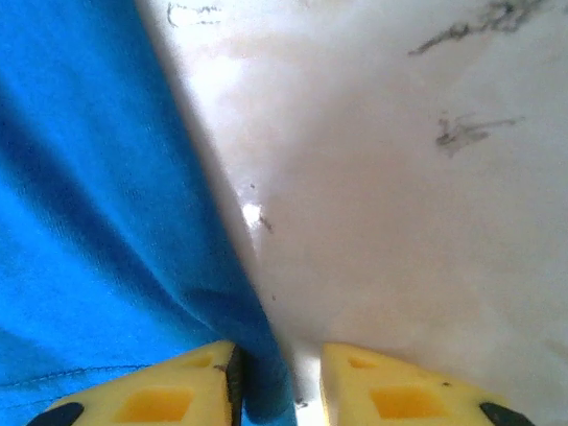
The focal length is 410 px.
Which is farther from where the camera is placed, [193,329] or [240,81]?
[193,329]

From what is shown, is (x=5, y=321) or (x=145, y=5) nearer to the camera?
(x=145, y=5)

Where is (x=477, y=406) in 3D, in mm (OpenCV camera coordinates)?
(30, 30, 63)

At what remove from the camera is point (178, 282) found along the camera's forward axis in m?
0.086

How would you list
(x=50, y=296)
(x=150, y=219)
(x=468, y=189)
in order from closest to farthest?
(x=468, y=189)
(x=150, y=219)
(x=50, y=296)

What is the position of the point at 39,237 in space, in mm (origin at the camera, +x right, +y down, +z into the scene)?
(-56, 6, 93)

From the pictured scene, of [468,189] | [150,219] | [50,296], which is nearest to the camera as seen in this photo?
[468,189]

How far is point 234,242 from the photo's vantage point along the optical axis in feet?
0.281

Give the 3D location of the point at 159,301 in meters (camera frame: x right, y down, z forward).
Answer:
(-0.028, 0.020, 0.092)

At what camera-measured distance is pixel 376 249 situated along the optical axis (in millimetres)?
73

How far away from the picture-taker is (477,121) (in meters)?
0.057

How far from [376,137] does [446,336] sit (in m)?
0.040

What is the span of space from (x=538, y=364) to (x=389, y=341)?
2.5cm

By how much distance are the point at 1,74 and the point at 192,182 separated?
0.043 m

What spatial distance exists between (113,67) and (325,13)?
0.037 meters

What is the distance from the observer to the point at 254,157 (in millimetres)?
74

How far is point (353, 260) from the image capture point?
0.076 meters

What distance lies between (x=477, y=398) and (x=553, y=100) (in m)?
0.046

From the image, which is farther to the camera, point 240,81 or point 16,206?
point 16,206

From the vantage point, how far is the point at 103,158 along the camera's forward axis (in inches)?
3.12

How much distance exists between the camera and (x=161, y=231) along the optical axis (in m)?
0.082

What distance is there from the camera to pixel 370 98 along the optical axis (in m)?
0.061

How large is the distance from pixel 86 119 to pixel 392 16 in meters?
0.057
